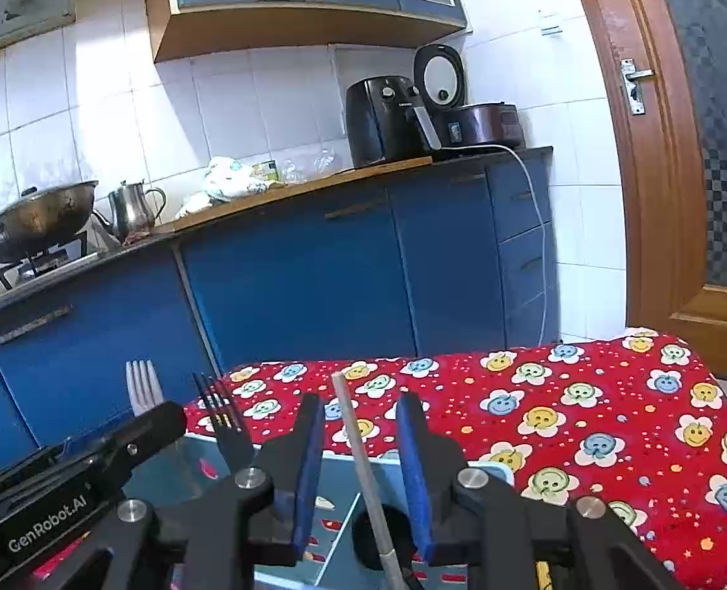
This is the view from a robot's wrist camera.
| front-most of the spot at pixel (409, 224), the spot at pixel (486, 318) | the spot at pixel (409, 224) |
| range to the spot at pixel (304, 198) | 29.2 in |
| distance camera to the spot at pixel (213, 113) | 42.2 in |
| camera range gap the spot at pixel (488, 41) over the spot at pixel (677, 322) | 8.9 in |
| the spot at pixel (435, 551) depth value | 2.5 in |
